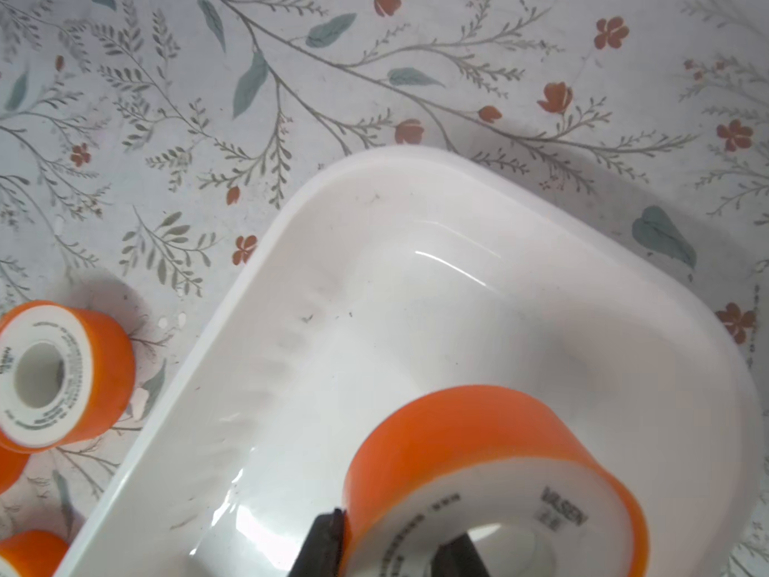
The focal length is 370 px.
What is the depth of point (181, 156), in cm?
22.0
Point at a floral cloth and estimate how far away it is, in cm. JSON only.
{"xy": [89, 146], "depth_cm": 23.1}
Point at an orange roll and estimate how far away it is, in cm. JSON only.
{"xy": [56, 364], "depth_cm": 20.4}
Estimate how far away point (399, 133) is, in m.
0.200
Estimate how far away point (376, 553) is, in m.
0.077
